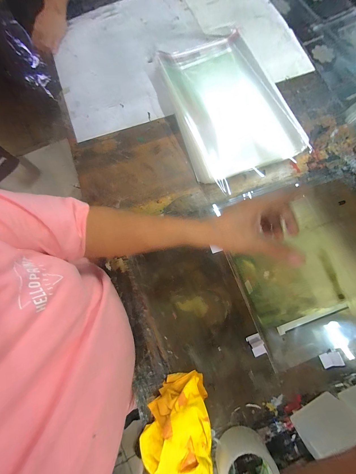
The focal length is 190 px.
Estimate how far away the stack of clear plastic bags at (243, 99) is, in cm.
49.9
